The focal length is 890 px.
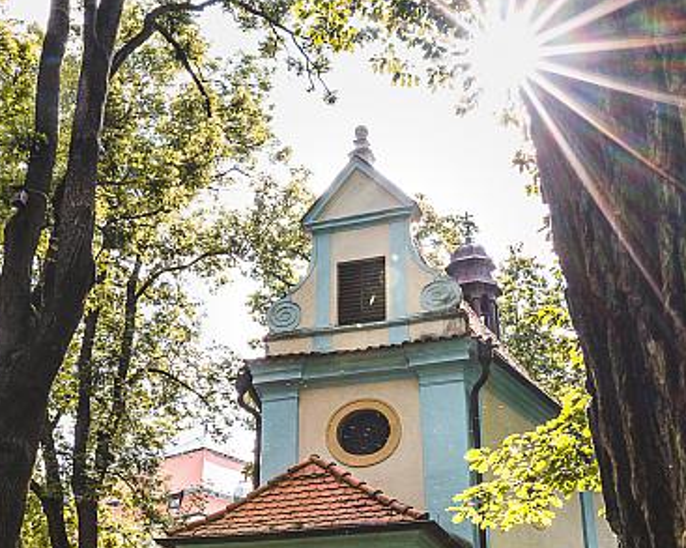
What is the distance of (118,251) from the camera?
69.5ft

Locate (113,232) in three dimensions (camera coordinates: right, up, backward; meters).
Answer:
(-5.17, 0.85, -20.33)

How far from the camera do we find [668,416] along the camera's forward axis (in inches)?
60.5

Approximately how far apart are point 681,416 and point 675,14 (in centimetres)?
70

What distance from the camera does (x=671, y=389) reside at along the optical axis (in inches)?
60.6

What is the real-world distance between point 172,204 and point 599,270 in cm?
1843

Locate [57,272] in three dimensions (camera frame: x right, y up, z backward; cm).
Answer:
(-409, -1, -1286)

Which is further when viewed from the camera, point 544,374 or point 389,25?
point 544,374

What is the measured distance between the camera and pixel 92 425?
21191 millimetres

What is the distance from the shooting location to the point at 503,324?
23001 mm

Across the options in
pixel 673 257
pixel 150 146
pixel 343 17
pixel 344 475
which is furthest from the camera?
pixel 150 146

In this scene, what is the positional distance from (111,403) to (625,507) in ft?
70.0

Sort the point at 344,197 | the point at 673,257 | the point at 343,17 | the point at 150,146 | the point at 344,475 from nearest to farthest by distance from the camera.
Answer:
the point at 673,257, the point at 343,17, the point at 344,475, the point at 344,197, the point at 150,146

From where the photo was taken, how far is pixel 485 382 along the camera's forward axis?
14.7m

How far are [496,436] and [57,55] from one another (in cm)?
922

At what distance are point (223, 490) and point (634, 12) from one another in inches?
1031

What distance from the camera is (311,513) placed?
11.9 meters

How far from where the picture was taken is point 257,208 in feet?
75.3

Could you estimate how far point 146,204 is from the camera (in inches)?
776

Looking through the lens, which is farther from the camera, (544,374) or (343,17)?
(544,374)

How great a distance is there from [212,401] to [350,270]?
837 centimetres

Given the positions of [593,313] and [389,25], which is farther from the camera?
[389,25]

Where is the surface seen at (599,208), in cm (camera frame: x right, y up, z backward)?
(49, 12, -176)
